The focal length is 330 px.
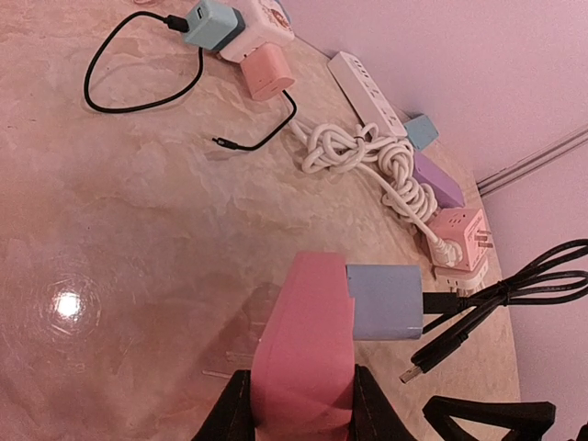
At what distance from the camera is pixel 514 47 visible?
0.410m

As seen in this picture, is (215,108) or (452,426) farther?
(215,108)

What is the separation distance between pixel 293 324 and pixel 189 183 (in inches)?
6.33

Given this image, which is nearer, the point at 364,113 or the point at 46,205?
the point at 46,205

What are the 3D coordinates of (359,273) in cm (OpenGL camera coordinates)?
(3.5, -2.8, -17.0)

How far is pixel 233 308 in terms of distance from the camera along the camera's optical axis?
217mm

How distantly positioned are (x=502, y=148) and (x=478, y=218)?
42.7 cm

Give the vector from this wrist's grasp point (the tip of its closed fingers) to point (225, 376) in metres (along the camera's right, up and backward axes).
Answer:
(-0.047, -0.050, -0.098)

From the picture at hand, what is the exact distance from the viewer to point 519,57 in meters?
0.426

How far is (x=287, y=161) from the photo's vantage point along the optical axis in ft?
1.019

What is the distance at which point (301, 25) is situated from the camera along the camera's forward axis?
0.419 m

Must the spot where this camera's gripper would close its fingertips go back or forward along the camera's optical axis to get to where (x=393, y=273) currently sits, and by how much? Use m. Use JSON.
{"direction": "forward", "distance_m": 0.074}

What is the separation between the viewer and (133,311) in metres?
0.173

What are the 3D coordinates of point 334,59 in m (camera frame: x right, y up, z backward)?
(0.060, 0.242, -0.443)

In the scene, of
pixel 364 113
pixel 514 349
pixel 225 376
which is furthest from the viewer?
pixel 514 349

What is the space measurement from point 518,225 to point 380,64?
53.5 centimetres

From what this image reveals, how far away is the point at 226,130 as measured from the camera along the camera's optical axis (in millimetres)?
277

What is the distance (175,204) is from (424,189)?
0.303 meters

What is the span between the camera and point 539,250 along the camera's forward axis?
616mm

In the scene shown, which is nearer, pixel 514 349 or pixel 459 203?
pixel 459 203

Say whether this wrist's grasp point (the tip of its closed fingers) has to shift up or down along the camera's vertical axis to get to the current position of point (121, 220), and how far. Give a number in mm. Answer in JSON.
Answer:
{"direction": "up", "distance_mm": 51}

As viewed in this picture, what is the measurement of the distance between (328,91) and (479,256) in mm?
296

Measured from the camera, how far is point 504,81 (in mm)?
481

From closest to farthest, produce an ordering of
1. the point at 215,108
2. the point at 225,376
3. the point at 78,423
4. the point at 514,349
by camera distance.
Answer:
the point at 78,423 → the point at 225,376 → the point at 215,108 → the point at 514,349

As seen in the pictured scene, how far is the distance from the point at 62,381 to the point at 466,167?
839 mm

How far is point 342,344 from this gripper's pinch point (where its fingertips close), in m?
0.018

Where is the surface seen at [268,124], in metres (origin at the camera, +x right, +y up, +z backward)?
(-0.026, 0.097, -0.316)
